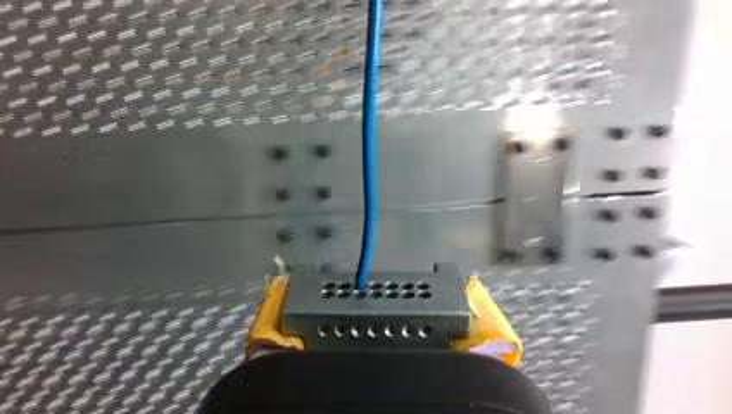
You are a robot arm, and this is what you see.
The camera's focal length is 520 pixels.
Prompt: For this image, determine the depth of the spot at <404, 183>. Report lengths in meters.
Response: 0.380

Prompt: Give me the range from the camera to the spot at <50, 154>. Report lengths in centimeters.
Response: 36.9

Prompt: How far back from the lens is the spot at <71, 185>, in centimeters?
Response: 37.4

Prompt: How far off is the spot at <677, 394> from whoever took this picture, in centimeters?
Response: 45.2

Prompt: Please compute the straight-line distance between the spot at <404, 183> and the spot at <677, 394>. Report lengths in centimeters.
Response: 30.8

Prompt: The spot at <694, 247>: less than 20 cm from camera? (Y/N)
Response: N

